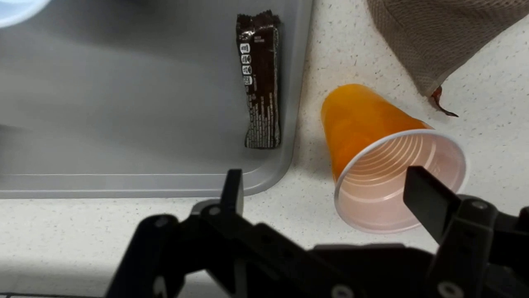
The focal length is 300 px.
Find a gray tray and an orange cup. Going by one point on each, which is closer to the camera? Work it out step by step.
Gray tray: pixel (125, 118), depth ≈ 29.2 cm
Orange cup: pixel (361, 130), depth ≈ 20.9 cm
Comparison: 20.9 < 29.2
Closer: orange cup
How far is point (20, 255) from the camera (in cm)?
39.4
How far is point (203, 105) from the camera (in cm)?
28.9
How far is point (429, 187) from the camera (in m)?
0.14
